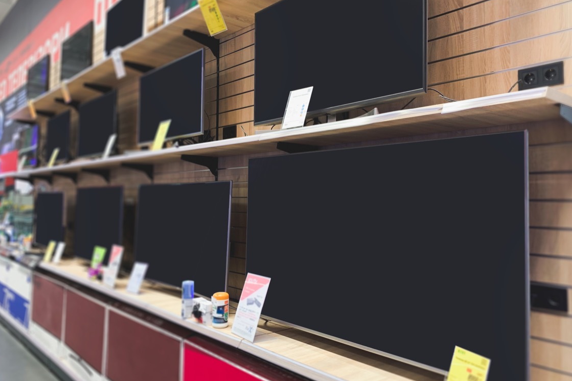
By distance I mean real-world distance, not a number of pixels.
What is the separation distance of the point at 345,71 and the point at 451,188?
1.92 feet

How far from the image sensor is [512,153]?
1.00 metres

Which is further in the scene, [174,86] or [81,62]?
[81,62]

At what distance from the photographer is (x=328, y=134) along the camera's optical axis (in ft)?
4.60

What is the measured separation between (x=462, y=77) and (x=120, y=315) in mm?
2068

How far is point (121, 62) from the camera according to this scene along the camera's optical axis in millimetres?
2699

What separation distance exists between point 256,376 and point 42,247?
385 centimetres

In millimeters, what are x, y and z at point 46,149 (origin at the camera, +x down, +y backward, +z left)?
(-432, -4269, 2547)

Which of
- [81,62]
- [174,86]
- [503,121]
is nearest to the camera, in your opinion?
[503,121]

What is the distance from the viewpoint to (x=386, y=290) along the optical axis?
4.06 feet

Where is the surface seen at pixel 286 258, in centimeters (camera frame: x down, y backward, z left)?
(26, -155, 0)

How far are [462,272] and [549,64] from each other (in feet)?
2.10

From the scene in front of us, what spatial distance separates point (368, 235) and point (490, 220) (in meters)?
0.37

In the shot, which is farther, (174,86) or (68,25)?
(68,25)

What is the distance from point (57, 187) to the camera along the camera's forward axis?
14.5ft

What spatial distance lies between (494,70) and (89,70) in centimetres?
282

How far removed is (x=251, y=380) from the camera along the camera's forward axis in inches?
53.6

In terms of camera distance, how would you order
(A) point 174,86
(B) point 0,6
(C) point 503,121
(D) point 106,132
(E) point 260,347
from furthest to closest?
(B) point 0,6 → (D) point 106,132 → (A) point 174,86 → (E) point 260,347 → (C) point 503,121

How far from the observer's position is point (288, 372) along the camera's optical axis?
1341 mm

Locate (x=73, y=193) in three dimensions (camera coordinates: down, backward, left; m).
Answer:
(0.03, -4.04, 2.14)

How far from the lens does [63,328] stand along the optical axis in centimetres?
293

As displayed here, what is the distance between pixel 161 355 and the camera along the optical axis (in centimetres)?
191
